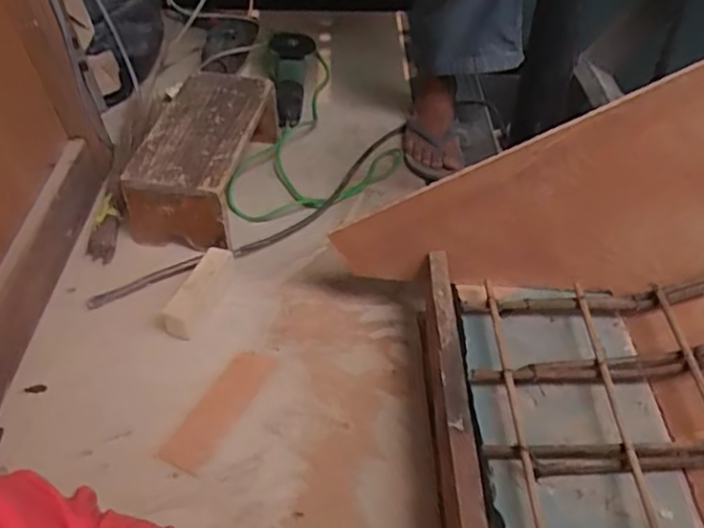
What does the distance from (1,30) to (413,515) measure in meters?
0.93

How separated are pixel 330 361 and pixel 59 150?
620mm

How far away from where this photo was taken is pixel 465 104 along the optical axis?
58.68 inches

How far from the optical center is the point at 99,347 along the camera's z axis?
3.386 feet

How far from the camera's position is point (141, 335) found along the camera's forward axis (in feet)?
3.41

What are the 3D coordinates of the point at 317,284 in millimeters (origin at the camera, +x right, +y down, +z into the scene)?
(-59, 35, 1137)

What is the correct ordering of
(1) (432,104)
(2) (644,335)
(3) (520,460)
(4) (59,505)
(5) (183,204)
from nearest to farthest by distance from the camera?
(4) (59,505) < (3) (520,460) < (2) (644,335) < (5) (183,204) < (1) (432,104)

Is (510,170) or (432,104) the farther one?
(432,104)

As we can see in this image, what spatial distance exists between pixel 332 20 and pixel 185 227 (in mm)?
841

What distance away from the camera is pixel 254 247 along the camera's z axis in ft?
3.83

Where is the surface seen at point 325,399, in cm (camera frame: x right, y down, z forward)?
(-3.8, 19.5, 97.7)

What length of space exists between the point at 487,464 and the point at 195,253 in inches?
24.46

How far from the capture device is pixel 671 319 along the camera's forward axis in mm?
887

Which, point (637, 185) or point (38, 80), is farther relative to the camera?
point (38, 80)

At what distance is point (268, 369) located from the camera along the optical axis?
1.01 m

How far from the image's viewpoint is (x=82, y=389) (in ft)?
3.19

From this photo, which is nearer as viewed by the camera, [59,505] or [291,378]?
[59,505]

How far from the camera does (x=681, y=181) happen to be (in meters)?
0.86

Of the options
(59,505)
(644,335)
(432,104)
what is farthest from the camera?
(432,104)

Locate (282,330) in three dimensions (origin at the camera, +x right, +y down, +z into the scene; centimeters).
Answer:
(-10.8, 10.3, 105.1)

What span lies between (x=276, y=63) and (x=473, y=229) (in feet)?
2.69

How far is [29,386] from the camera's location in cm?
98.0

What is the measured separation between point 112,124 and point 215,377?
31.08 inches
